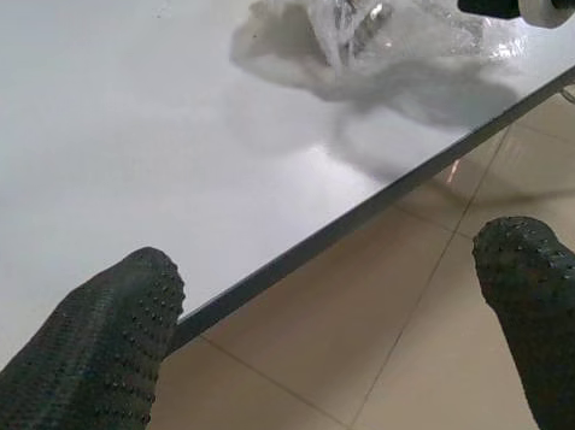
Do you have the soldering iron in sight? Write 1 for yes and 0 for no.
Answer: 0
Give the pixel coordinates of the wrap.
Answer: (383, 13)
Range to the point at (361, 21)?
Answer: Roughly 0.272 metres.
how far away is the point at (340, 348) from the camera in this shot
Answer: Roughly 0.853 metres.
